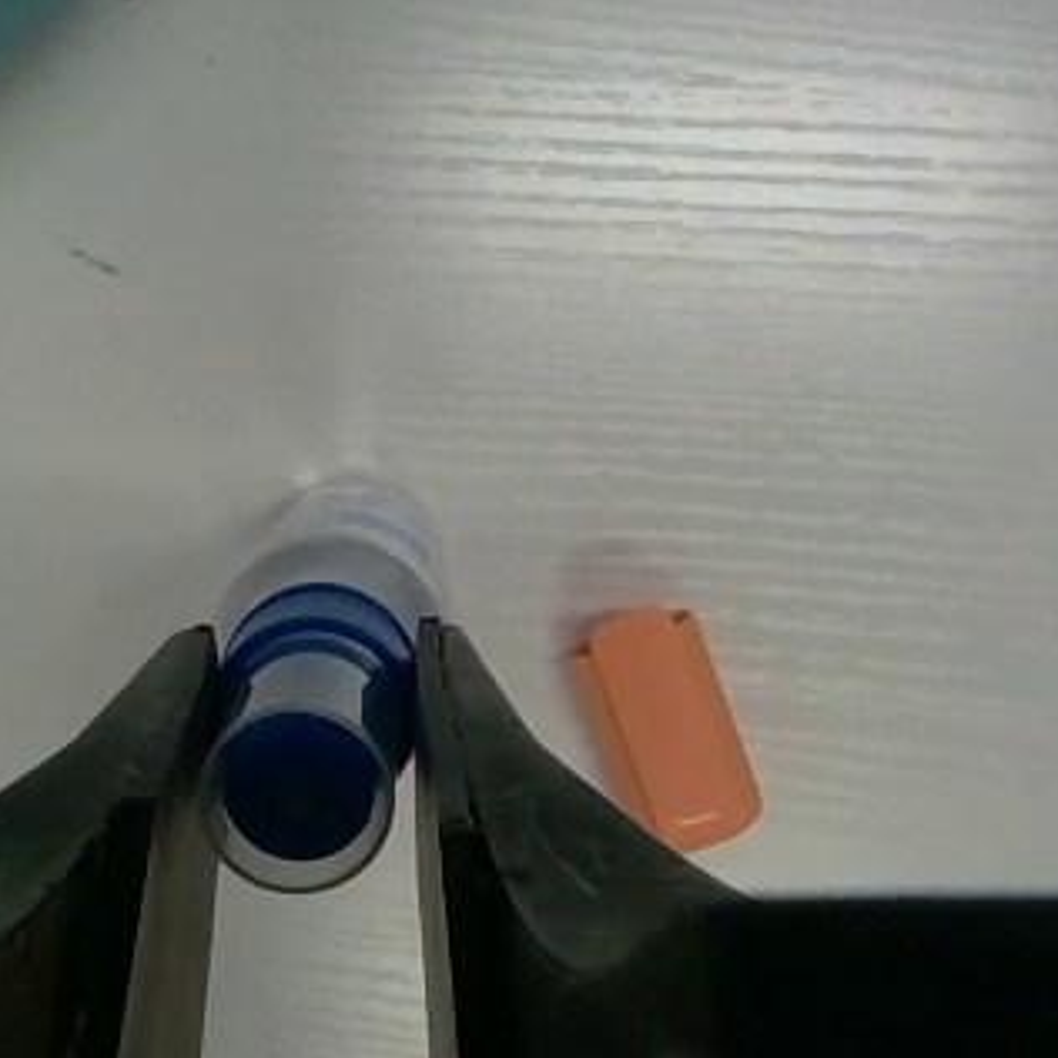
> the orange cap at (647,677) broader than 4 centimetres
No.
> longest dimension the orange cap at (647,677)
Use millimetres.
~42 millimetres.
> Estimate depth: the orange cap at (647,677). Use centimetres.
~22.4 centimetres.
